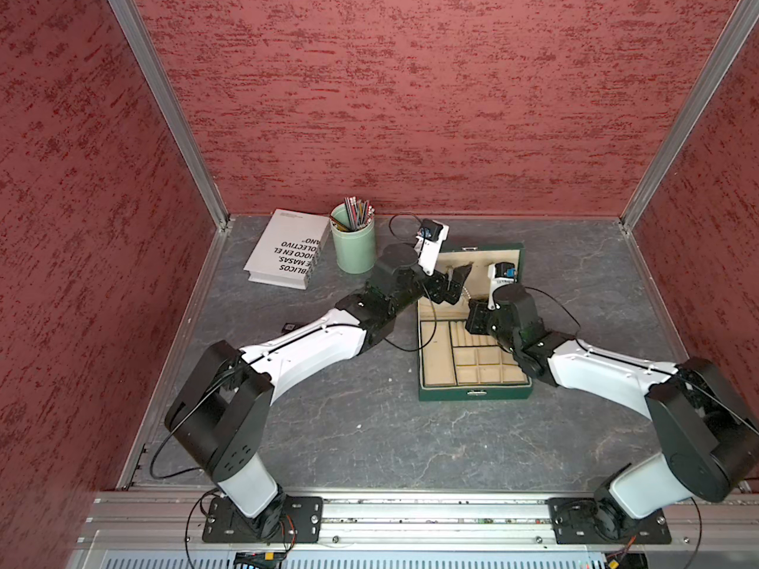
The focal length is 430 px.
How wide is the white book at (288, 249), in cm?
16.7
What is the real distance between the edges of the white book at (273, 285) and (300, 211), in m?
0.224
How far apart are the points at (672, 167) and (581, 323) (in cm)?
47.3
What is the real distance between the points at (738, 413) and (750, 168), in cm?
59.2
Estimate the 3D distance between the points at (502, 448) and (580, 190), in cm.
73.1
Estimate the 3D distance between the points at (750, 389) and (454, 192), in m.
0.787
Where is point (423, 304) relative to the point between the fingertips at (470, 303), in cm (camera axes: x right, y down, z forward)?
-9.9, 0.7, 4.2
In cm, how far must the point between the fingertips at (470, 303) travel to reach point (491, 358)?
12.3
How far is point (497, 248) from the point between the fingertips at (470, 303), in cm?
13.4
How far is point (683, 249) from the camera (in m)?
1.042
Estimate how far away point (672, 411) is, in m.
0.454
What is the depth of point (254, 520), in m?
0.629
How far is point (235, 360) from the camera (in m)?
0.489
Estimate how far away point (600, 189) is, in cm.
119.5
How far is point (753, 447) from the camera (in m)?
0.457
